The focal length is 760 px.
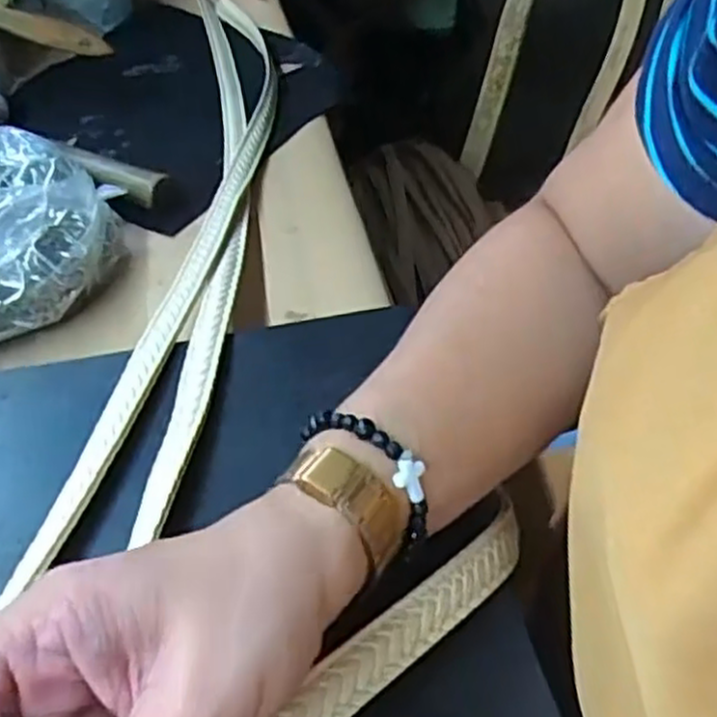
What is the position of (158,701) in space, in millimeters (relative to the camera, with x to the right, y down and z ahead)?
(-51, 86, 202)

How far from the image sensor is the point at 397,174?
1.035m

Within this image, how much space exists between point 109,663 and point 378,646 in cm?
9.0

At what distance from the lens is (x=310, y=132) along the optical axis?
0.546m

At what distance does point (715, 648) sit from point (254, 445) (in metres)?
0.209

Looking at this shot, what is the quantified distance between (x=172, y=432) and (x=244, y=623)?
14.5cm

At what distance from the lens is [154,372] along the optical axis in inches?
14.02

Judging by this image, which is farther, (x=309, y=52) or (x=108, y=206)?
(x=309, y=52)

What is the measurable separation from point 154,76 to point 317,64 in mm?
140

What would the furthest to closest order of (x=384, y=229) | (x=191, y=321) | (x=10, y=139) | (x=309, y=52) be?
(x=384, y=229)
(x=309, y=52)
(x=10, y=139)
(x=191, y=321)

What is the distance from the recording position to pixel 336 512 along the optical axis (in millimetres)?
243

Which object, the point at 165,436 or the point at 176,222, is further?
the point at 176,222

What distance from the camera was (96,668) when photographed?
0.205 m

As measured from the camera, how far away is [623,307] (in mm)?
255

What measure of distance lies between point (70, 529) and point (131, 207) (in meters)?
0.228

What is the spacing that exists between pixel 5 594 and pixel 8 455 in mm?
64

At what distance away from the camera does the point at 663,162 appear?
25.0 centimetres

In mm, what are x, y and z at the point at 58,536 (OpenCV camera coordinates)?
(-120, 70, 307)

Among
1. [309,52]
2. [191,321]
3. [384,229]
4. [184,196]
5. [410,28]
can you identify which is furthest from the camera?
[410,28]

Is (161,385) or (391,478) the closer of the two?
(391,478)

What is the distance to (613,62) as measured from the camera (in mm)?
852

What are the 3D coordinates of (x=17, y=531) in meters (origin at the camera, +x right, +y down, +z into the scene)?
(-0.141, 0.070, 0.315)

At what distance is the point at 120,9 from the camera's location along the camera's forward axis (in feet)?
2.063
